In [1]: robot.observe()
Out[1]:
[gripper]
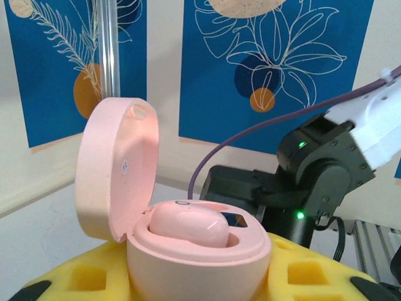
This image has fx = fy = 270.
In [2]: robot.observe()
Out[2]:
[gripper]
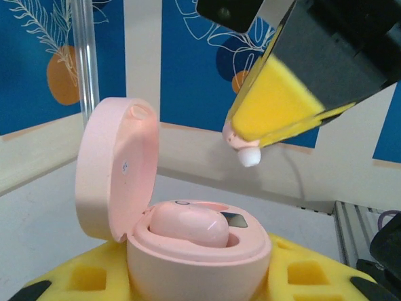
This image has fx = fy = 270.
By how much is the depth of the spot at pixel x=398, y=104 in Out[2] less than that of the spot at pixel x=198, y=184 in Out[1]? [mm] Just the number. 247
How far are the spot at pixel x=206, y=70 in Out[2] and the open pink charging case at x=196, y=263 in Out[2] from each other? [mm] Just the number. 651
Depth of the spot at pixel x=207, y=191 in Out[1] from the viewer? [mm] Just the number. 266
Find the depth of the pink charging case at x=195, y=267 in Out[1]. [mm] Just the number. 62
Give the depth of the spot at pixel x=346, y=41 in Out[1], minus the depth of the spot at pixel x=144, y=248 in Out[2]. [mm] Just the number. 491
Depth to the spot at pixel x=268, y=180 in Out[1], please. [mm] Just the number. 280
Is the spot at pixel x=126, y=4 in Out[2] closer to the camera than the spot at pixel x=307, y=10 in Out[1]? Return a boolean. False
